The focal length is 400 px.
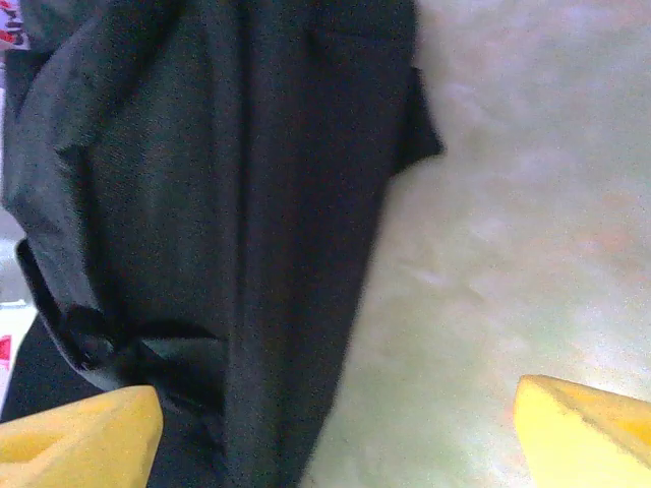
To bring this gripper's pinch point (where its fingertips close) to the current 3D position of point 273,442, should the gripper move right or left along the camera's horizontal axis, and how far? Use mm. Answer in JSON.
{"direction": "left", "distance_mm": 22}

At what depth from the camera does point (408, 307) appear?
16.8 centimetres

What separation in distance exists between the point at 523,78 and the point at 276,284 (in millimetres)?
119

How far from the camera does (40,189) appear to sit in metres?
0.18

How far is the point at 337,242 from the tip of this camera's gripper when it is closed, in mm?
73

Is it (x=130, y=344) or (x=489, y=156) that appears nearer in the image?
(x=489, y=156)

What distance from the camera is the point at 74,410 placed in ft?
0.25

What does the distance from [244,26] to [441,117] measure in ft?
0.28

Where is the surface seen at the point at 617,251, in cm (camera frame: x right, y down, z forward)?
(9.3, 0.2, 12.6)

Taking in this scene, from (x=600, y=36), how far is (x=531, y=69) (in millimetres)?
22

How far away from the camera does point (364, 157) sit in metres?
0.15

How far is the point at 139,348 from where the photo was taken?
0.602ft

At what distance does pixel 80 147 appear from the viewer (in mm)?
152

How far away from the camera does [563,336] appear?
0.13m

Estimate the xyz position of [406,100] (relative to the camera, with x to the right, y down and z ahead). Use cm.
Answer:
(3.2, -6.0, 16.3)

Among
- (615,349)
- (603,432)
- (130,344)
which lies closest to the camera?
(603,432)

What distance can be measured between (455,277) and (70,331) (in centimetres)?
17.2

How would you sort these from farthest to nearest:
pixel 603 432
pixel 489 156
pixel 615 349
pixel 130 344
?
pixel 130 344
pixel 489 156
pixel 615 349
pixel 603 432

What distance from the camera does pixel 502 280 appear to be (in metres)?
0.15

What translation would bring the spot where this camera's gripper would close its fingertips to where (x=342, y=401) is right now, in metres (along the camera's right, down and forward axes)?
(0.005, 0.037, 0.092)

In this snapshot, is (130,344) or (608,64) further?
(130,344)

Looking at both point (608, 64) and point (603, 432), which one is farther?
point (608, 64)

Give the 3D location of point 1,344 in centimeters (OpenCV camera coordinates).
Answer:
(-33.9, 10.3, 40.6)

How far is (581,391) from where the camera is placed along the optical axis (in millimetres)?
80

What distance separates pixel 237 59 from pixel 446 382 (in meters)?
0.14

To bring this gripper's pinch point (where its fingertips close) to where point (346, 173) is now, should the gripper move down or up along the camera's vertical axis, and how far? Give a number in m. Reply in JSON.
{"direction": "up", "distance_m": 0.064}

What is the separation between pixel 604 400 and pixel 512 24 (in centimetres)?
13.9
